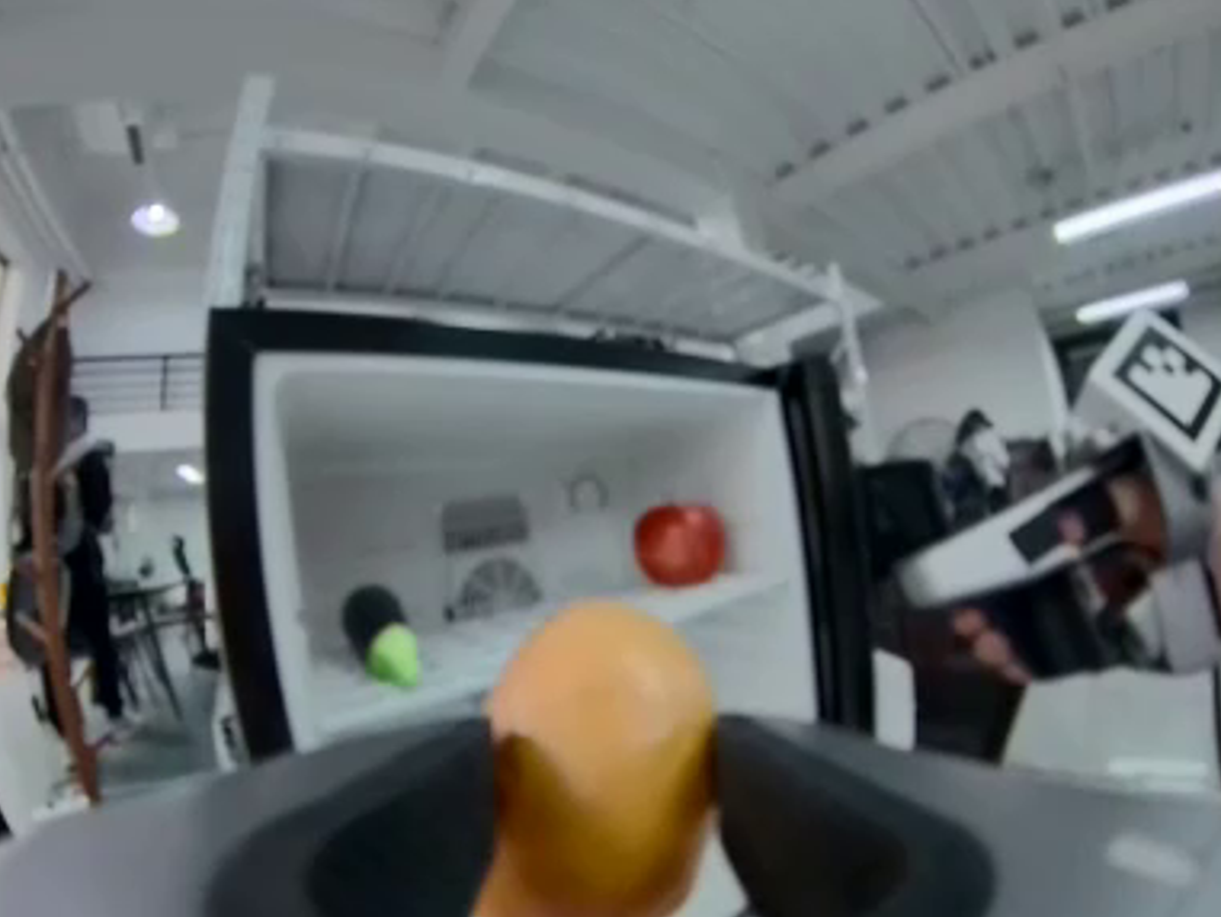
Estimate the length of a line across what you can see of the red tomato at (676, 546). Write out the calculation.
Actual size ≈ 7.7 cm
Edges: (636, 546), (729, 546)
Size in the image = 729 - 636 = 93 px
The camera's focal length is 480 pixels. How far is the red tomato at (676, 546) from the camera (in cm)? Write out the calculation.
Distance = focal length × actual size / size in the image = 480 × 7.7 / 93 = 39.7 cm
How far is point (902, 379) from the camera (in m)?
4.238
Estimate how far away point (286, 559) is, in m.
0.184
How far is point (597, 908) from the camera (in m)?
0.084
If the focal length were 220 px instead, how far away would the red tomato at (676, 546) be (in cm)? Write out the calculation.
Distance = focal length × actual size / size in the image = 220 × 7.7 / 93 = 18.2 cm
